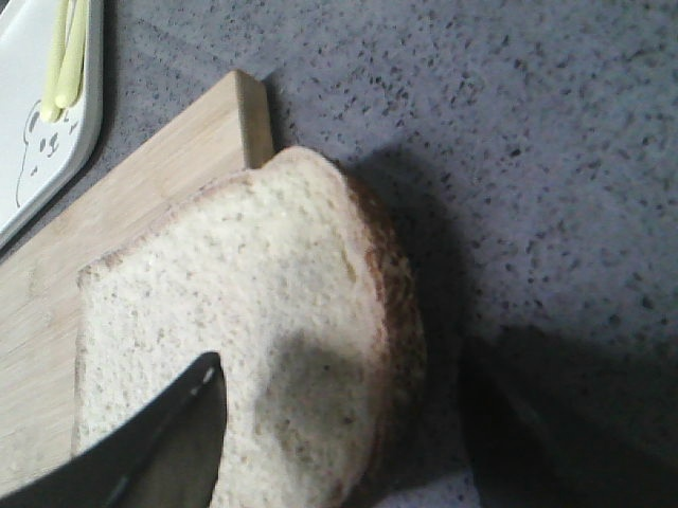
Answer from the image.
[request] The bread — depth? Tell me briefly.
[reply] Estimated at 5 inches.
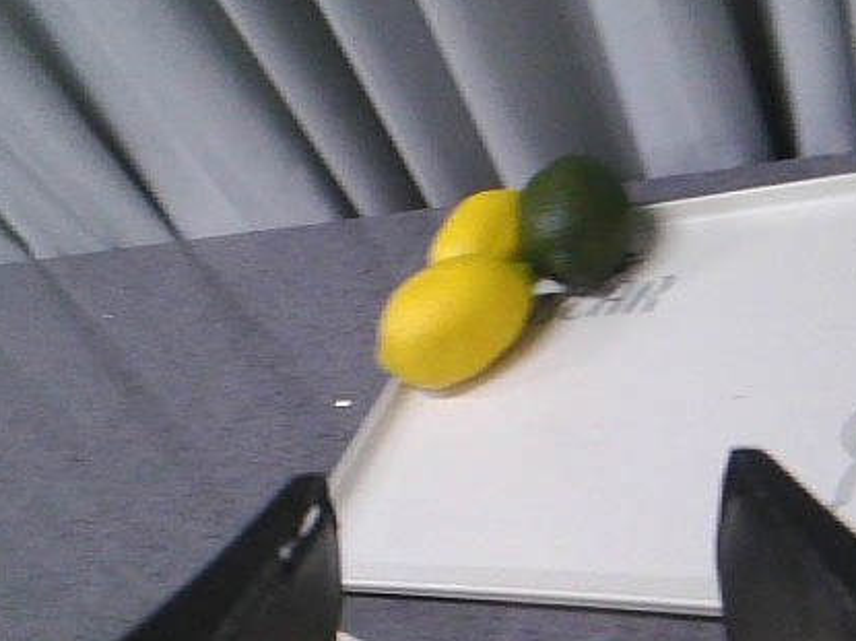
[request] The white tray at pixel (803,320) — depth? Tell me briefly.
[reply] Estimated at 19 inches.
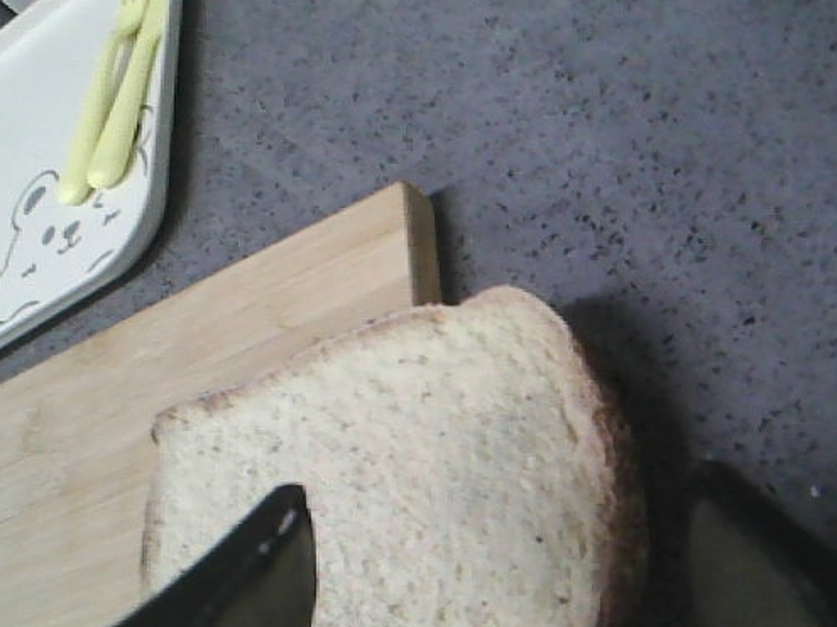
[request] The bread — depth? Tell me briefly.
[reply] Estimated at 8 inches.
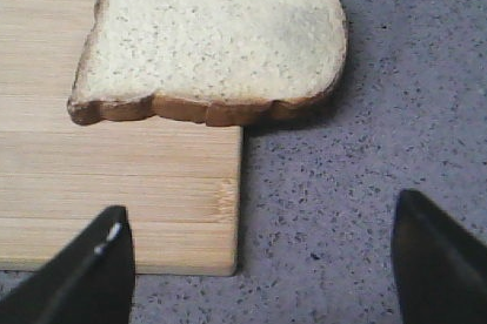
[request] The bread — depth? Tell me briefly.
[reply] Estimated at 12 inches.
